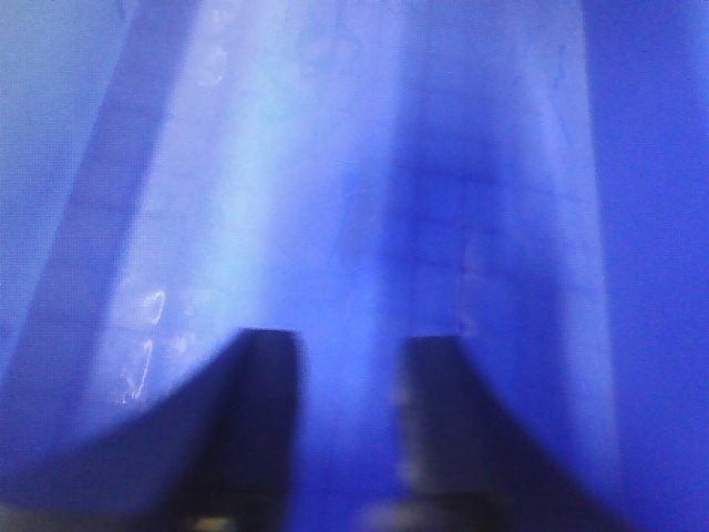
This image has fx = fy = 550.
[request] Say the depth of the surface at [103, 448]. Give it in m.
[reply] 0.067
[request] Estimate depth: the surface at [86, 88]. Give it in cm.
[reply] 30.3
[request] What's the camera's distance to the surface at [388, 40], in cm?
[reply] 38.1
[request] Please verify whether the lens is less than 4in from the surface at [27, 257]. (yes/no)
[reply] no
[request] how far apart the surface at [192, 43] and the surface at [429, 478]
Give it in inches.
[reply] 13.2
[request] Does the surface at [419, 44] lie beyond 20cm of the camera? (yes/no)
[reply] yes
